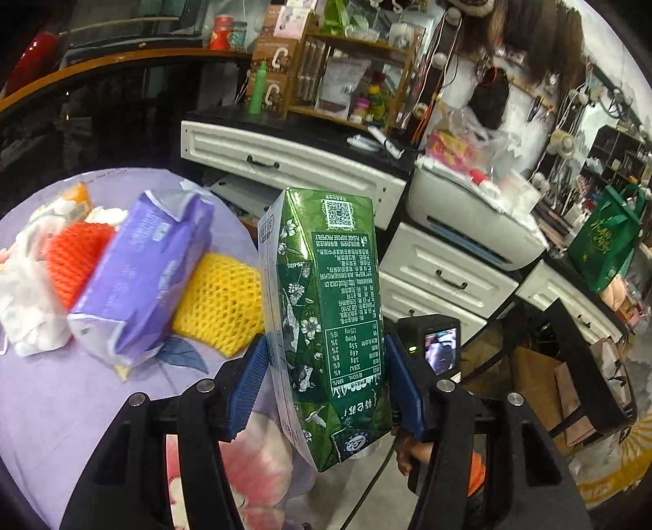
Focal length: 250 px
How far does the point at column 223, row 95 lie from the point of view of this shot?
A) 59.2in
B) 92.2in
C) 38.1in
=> C
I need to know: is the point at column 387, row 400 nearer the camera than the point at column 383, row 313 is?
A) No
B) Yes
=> B
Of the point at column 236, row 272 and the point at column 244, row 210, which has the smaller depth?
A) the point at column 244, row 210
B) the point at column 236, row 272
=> B
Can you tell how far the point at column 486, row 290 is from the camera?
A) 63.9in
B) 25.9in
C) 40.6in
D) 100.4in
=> B
